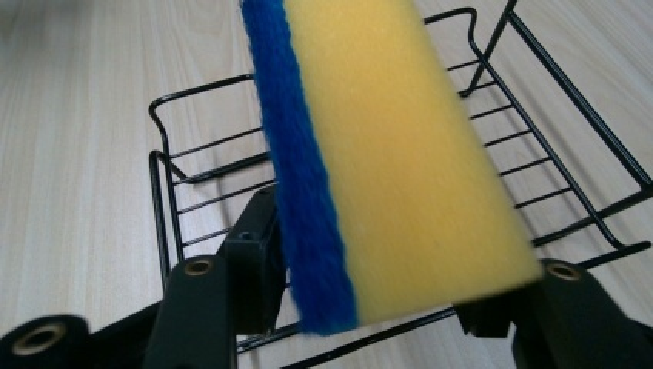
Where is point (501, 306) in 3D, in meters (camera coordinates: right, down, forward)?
(0.039, 0.027, 0.074)

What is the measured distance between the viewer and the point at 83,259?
8.07 inches

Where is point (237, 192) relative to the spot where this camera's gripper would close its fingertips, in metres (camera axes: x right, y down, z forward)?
(-0.065, -0.001, 0.101)

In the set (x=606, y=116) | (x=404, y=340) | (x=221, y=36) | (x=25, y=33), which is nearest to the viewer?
(x=404, y=340)

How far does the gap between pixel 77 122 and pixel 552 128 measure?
1.105ft

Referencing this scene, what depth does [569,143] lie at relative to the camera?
21.0 centimetres

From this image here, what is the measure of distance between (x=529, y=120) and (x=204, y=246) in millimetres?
197

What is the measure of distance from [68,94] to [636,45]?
42.9 centimetres

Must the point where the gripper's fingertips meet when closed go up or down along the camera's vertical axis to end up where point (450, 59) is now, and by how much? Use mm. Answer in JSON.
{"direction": "up", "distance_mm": 98}

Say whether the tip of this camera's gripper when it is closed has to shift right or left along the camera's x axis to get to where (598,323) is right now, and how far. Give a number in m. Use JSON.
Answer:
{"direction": "right", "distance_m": 0.037}

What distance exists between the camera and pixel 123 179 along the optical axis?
0.23 metres

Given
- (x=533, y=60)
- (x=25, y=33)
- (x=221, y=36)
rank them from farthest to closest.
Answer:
(x=25, y=33) → (x=221, y=36) → (x=533, y=60)

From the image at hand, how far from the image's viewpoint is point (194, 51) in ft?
0.89

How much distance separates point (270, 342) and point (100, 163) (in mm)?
172

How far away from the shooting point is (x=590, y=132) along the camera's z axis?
212 millimetres

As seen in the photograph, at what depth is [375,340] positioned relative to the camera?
13.3cm

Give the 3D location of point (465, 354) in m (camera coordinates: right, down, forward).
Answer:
(0.070, 0.085, 0.166)

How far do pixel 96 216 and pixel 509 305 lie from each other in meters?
0.24

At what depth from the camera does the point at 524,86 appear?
22.9cm

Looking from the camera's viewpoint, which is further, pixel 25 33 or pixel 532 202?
pixel 25 33

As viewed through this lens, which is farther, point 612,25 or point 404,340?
point 612,25

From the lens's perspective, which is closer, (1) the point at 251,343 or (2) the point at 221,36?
(1) the point at 251,343

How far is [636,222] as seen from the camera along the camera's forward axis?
18.7cm

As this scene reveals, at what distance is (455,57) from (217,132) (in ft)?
0.59

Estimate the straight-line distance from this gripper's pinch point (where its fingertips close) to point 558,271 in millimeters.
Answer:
60

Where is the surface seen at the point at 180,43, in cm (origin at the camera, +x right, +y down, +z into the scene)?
(-12.1, -11.7, 27.7)

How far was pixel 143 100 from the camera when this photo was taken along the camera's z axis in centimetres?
25.5
